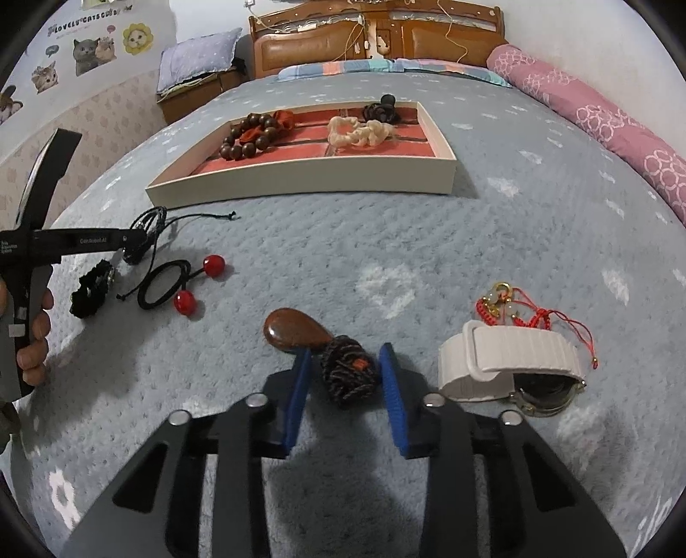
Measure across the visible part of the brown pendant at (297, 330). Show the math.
Physical span ≈ 2.3 cm
Edges: (284, 351), (308, 315)
Span in pixels = √((308 − 284)² + (351 − 315)²) = 43 px
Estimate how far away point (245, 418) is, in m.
0.067
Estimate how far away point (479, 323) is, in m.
0.101
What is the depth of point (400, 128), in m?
0.328
